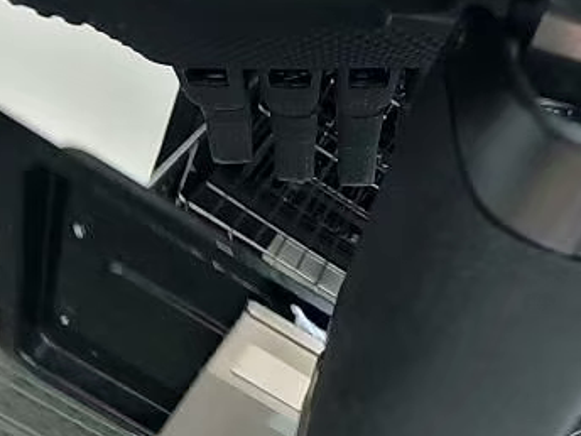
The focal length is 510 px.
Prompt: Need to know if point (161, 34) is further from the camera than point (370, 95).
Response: No.

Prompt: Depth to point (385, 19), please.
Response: Around 6.0 cm.

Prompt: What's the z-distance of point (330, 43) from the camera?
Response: Around 7.0 cm.

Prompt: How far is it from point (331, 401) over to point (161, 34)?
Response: Around 6.0 cm.

